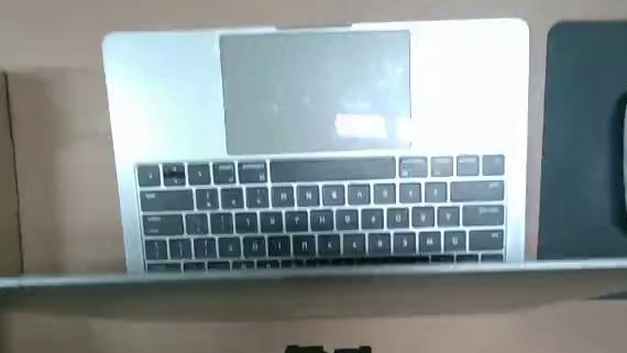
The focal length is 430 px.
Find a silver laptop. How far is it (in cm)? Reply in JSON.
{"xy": [358, 144], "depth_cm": 31.4}
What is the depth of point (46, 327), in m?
0.340
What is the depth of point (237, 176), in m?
0.319
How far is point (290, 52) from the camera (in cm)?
30.5
